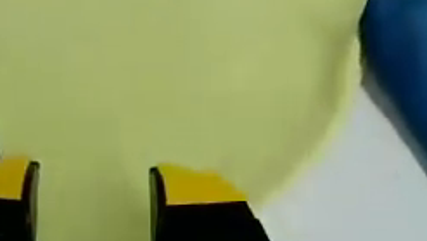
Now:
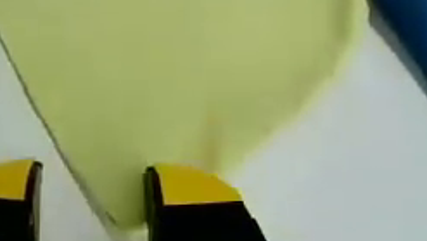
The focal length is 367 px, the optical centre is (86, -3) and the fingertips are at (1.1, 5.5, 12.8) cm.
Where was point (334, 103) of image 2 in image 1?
[320, 175]
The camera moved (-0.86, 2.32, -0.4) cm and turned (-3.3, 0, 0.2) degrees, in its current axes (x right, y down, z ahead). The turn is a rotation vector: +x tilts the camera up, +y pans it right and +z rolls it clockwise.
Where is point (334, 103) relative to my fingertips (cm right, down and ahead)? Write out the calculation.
Same point in image 1: (320, 175)
Lens distortion: too large to triangulate
Depth ≈ 13.3 cm
Right of the camera ≈ 11.2 cm
Down from the camera ≈ 4.8 cm
From the fingertips = (right, down, depth) − fingertips = (11.2, 4.8, 13.3) − (1.1, 5.5, 12.8) = (10.1, -0.7, 0.5) cm
Would the fingertips close on that exact spot? no
